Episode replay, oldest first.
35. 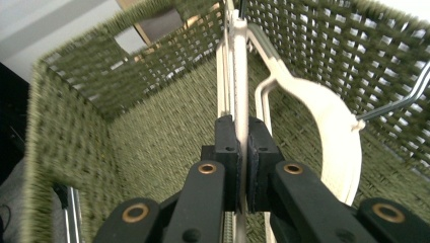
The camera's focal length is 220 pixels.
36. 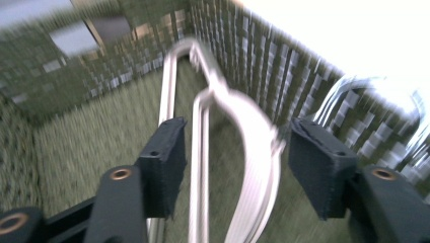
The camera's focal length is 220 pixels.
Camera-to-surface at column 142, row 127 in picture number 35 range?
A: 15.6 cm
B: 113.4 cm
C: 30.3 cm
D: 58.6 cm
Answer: C
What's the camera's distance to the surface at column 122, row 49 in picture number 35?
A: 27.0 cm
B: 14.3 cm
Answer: A
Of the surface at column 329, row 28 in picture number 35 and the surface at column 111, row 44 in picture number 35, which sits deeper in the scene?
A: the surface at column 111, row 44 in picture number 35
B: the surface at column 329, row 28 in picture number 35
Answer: A
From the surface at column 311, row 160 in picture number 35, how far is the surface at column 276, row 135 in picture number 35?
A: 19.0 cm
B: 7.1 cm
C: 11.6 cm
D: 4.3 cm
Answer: D
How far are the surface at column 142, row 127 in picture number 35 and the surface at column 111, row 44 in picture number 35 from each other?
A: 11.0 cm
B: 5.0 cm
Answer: A
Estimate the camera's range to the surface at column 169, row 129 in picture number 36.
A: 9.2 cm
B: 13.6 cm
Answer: A
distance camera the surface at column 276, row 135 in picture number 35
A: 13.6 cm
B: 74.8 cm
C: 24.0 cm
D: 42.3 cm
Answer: C
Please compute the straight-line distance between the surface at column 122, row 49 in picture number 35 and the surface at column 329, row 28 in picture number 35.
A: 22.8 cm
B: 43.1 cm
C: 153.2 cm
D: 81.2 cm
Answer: A
